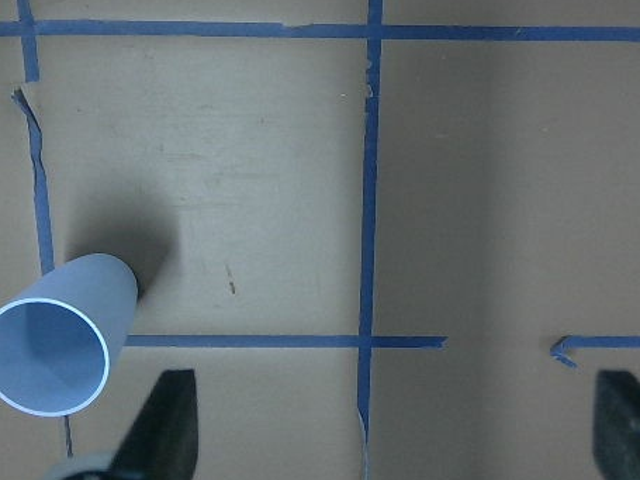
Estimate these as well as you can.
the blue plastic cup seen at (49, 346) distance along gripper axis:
28 cm
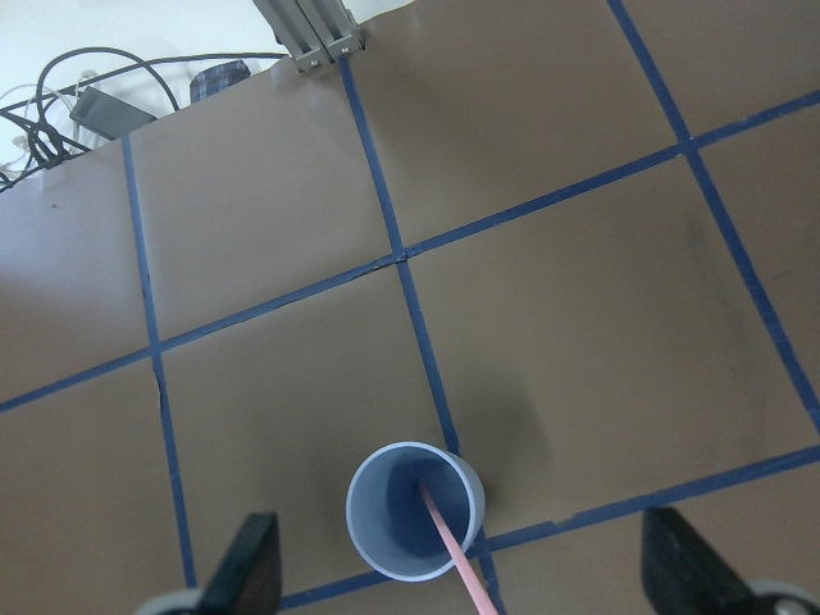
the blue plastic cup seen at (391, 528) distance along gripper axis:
23 cm
